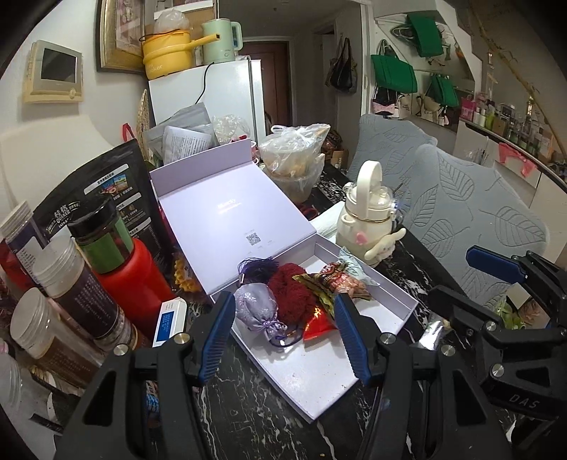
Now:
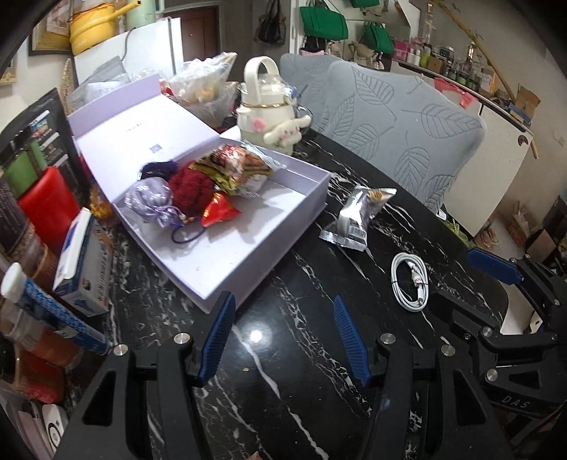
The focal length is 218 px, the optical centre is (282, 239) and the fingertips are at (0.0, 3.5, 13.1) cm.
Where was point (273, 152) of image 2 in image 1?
[370, 269]
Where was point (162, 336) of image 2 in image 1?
[255, 425]
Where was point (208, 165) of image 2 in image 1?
[315, 283]
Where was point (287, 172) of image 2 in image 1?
[380, 289]
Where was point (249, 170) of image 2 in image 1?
[353, 297]
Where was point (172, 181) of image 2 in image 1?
[272, 283]
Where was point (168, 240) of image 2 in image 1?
[264, 341]
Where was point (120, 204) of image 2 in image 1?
[219, 300]
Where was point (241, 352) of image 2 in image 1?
[321, 443]
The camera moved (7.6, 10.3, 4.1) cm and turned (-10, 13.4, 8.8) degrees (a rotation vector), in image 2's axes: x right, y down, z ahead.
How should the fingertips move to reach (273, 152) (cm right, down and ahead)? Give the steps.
In image 1: (370, 269)
Lens distortion: too large to triangulate
Depth by eye: about 30.8 cm
Right of the camera: about -1.4 cm
Down from the camera: about -13.0 cm
From the fingertips = (right, down, depth) - fingertips = (-1.4, -13.0, 30.8) - (0.0, 3.5, 13.1) = (-1.4, -16.5, 17.7) cm
Would the fingertips close on that exact spot? no
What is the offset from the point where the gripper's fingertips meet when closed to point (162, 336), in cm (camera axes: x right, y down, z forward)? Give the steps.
In image 1: (255, 425)
Lens distortion: too large to triangulate
Depth by eye: about 18.7 cm
Right of the camera: about -12.6 cm
Down from the camera: about 10.2 cm
From the fingertips = (right, down, depth) - fingertips = (-12.6, 10.2, 18.7) - (0.0, 3.5, 13.1) = (-12.6, 6.7, 5.6) cm
Would the fingertips close on that exact spot? no
